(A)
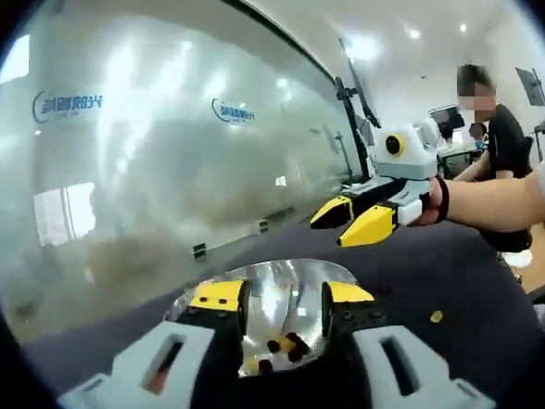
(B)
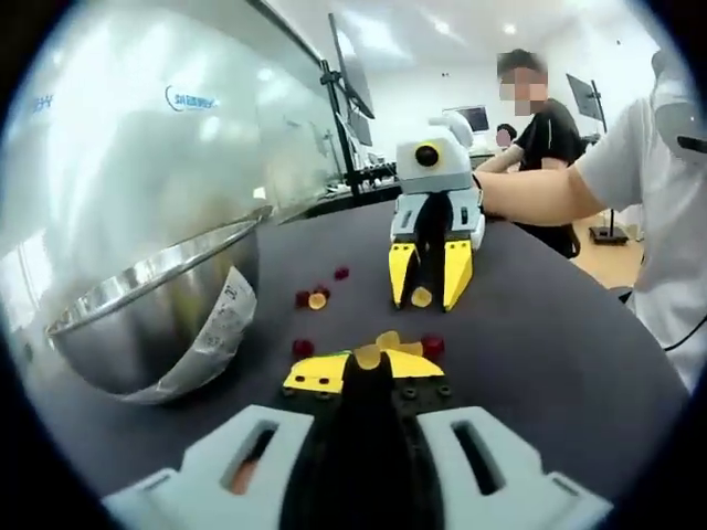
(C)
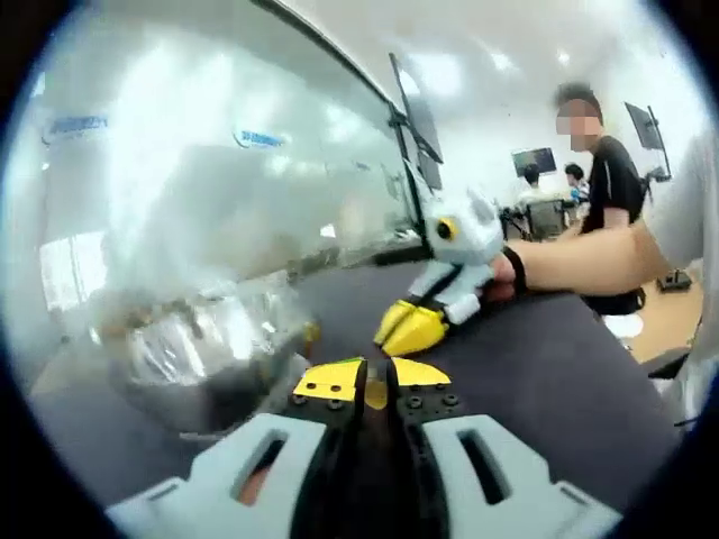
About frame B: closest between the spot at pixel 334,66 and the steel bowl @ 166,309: the steel bowl @ 166,309
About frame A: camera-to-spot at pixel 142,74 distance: 41.0 cm
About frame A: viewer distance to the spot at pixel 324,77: 203.4 cm
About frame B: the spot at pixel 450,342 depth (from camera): 12.4 cm
